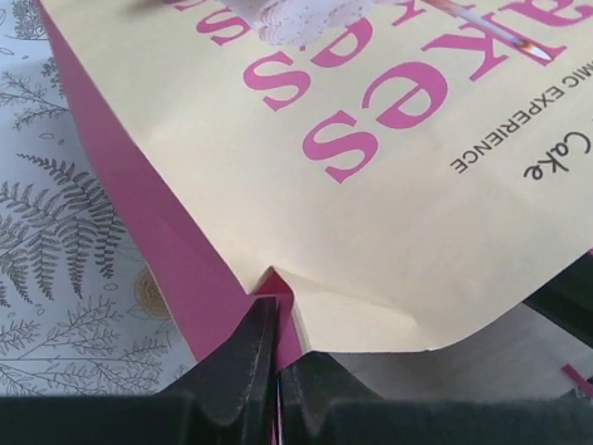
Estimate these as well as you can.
> For this image, determine the depth of the surface at 38,141.
(A) 16.6 cm (B) 32.3 cm (C) 62.8 cm
(B)
> Tell me whether the surface at 215,135 is closer to the camera than the surface at 527,267.
(A) No (B) Yes
(A)
> Taking 32 cm as the threshold, is the surface at 488,136 beyond it from the camera?
(A) Yes (B) No
(B)
> How far is the surface at 24,60 from where the picture was taken?
(A) 32.5 cm (B) 16.2 cm
(A)
> Distance from the surface at 527,267 to the surface at 495,258?
0.8 cm
> the depth at the surface at 495,258?
(A) 12.9 cm (B) 18.1 cm
(A)
